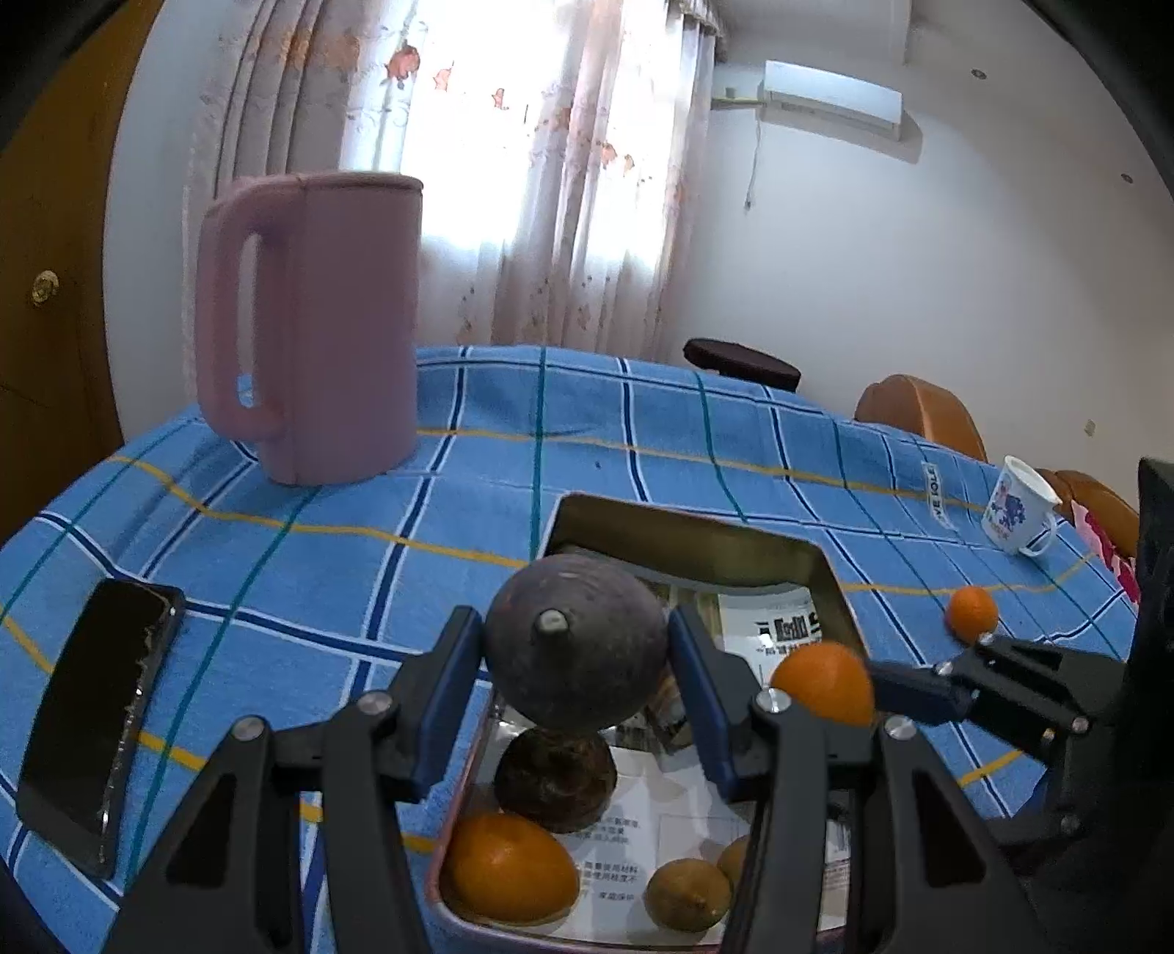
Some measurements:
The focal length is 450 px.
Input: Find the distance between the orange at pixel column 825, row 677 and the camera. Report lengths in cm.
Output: The orange at pixel column 825, row 677 sits about 11.0 cm away.
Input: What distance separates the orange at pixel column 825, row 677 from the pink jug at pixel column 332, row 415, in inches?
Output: It comes to 11.9 in.
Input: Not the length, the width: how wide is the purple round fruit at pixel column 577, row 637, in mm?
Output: Just about 48 mm.
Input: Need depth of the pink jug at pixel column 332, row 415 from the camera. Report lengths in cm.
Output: Around 26.5 cm.
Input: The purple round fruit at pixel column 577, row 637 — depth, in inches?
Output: Around 3.9 in.
